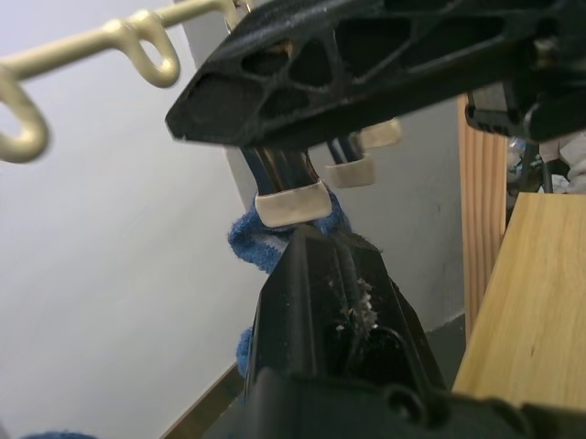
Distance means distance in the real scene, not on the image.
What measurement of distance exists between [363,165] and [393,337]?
10.0cm

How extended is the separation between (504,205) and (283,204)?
1.198 feet

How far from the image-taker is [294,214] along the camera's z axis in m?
0.10

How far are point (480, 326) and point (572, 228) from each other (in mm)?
160

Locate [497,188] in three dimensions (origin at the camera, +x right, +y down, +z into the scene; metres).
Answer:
(0.215, -0.034, 0.375)

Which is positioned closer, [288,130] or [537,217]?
[288,130]

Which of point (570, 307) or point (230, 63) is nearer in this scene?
point (230, 63)

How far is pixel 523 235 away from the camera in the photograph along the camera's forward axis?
0.39m

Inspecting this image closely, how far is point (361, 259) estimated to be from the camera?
2.91 inches

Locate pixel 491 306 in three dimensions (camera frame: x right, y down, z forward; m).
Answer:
(0.181, 0.078, 0.327)

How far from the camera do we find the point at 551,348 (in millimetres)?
272

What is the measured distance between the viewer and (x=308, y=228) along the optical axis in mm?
78

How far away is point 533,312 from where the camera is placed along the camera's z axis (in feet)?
1.00

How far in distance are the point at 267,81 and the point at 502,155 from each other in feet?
1.16

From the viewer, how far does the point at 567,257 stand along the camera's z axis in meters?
0.34

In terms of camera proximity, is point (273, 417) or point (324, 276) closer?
point (273, 417)

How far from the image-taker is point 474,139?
36.6 cm
